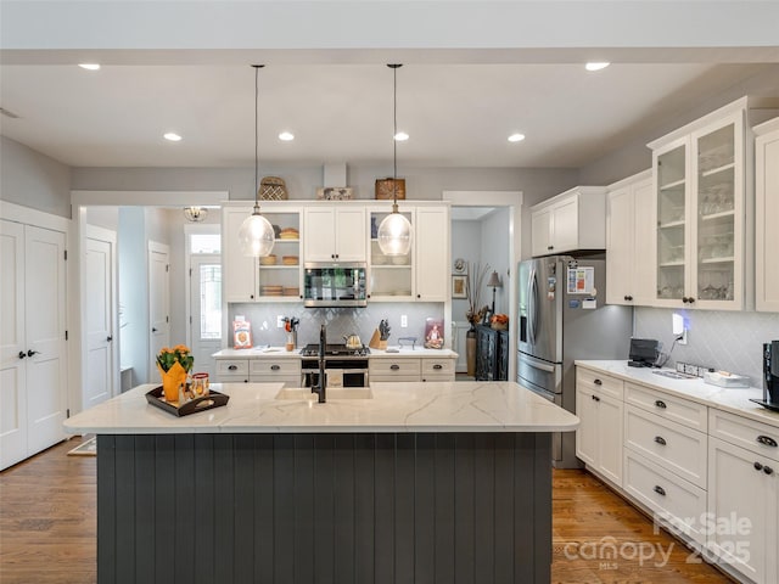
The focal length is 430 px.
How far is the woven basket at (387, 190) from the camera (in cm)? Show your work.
Edge pixels: (374, 188), (406, 188)
True span ≈ 32.7 cm
Span in the image = 406 − 374 = 32 px
Distance from the camera = focal length × true span ÷ span in the image = 430 × 32.7 ÷ 32 = 439.4 cm
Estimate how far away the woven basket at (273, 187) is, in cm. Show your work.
Edge pixels: (258, 190), (287, 190)
True span ≈ 30.5 cm
Span in the image = 287 − 258 = 29 px
Distance from the camera = focal length × true span ÷ span in the image = 430 × 30.5 ÷ 29 = 452.2 cm
